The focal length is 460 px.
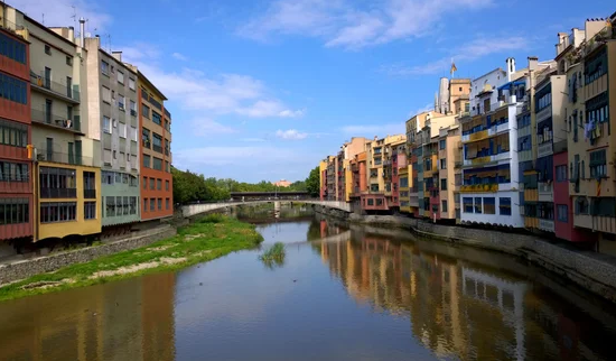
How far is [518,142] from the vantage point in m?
39.3

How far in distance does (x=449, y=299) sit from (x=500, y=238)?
698 inches

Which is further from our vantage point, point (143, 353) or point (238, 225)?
point (238, 225)

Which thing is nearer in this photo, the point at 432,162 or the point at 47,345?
the point at 47,345

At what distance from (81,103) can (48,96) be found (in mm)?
4170

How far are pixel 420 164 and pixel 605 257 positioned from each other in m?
35.8

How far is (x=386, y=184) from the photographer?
74.8 m

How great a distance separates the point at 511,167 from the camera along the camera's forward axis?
39808 mm

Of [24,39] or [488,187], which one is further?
[488,187]

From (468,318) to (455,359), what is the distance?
18.1 feet

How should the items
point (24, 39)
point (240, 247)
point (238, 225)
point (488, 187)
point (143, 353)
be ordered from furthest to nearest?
point (238, 225)
point (240, 247)
point (488, 187)
point (24, 39)
point (143, 353)

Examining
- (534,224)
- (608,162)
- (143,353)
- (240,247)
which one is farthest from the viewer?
(240,247)

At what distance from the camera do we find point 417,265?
37.5 meters

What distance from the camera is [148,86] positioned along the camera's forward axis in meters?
52.3

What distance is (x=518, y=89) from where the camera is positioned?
39861 mm

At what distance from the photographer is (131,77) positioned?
152 feet

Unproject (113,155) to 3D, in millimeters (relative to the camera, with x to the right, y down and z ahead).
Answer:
(-17366, -2245, 41218)

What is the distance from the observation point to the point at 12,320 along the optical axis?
22365 mm

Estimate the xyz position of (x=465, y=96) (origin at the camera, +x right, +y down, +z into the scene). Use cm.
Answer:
(1967, -1042, 5691)

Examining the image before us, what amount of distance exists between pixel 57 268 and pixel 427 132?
43.1 m

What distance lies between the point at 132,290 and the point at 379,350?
17.5 metres

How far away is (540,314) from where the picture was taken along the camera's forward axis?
73.0 ft

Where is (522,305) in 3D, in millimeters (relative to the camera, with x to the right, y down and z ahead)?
(11413, 6645, 24029)
